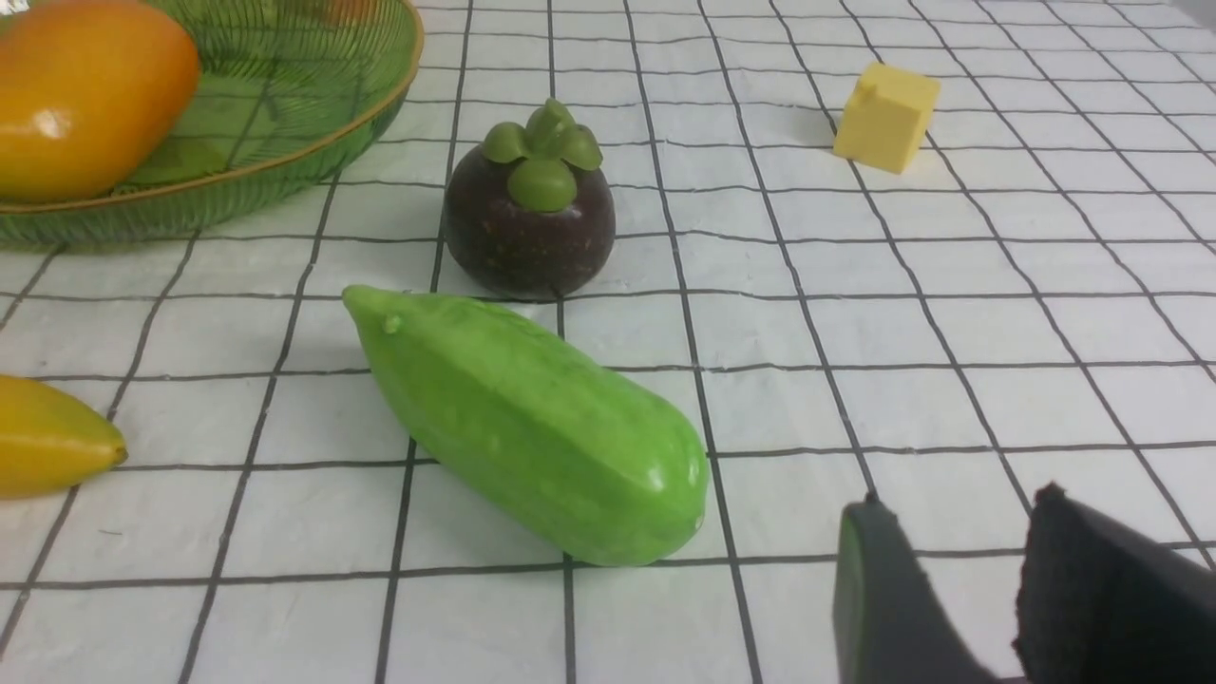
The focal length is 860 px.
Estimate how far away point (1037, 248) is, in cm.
38.3
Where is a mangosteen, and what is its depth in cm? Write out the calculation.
Pixel: (528, 215)
Endpoints: (490, 131), (570, 292)
Size in pixels = sqrt((570 - 490)^2 + (292 - 131)^2) = 180 px
Actual size: about 6.5 cm
Distance from the camera = focal length * actual size / size in pixels = 860 * 6.5 / 180 = 31.1 cm
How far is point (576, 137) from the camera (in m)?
0.307
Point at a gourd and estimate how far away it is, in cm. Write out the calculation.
Pixel: (533, 427)
Endpoints: (470, 486), (566, 342)
Size in pixels = sqrt((566 - 470)^2 + (486 - 342)^2) = 173 px
Actual size: about 4.9 cm
Distance from the camera = focal length * actual size / size in pixels = 860 * 4.9 / 173 = 24.4 cm
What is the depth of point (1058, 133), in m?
0.461
